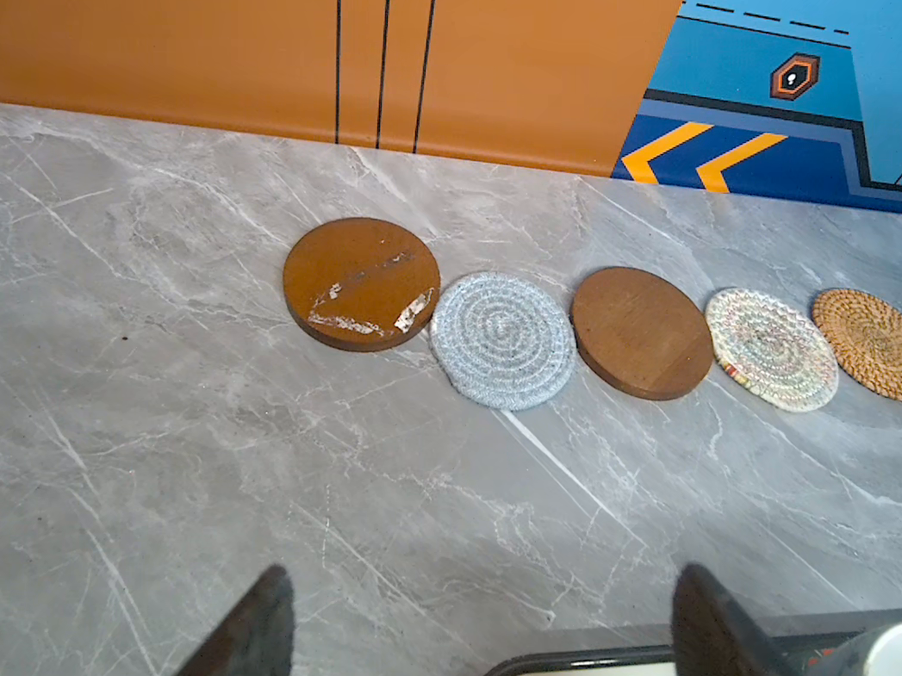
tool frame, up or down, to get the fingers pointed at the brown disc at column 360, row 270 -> down
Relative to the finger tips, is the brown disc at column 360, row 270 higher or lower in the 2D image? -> higher
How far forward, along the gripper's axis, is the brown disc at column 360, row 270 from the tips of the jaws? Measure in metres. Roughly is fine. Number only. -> 0.31
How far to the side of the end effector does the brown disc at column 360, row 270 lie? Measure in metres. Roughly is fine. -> left: 0.08
